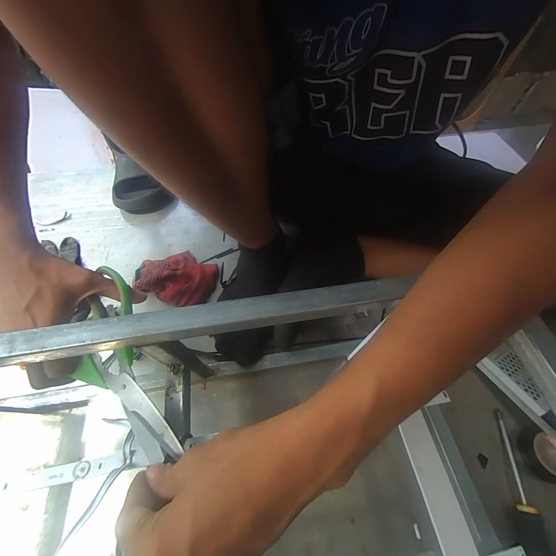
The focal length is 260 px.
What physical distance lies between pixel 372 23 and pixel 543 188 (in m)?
0.152

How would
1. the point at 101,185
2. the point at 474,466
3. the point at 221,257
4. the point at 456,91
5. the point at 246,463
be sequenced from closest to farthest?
1. the point at 246,463
2. the point at 456,91
3. the point at 474,466
4. the point at 221,257
5. the point at 101,185

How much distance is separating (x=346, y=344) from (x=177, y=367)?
0.750 feet

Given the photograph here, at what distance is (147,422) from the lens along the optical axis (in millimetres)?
228

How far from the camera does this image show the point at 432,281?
17.5 cm

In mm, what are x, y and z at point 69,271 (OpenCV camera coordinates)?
(-206, -6, 260)

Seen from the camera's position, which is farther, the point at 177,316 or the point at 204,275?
the point at 204,275

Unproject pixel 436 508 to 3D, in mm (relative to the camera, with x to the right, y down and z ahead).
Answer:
(132, 192, 219)

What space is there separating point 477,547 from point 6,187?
0.516m

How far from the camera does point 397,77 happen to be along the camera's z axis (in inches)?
7.91

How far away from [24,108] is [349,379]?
409mm

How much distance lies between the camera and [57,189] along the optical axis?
558 millimetres

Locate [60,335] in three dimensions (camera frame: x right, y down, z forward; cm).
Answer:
(-15.9, 4.2, 19.2)

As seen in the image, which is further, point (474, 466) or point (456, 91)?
point (474, 466)

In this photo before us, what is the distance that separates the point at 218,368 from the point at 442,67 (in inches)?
15.01

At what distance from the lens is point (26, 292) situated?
9.59 inches

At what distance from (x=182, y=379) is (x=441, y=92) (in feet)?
1.116

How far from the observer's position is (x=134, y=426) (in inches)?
9.15

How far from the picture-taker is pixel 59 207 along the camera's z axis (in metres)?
0.528

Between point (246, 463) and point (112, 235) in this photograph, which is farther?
point (112, 235)

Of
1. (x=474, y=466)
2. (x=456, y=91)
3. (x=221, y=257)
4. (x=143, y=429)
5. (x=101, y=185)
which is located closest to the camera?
(x=456, y=91)

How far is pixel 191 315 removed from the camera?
0.666 feet

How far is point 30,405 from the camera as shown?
1.077 ft
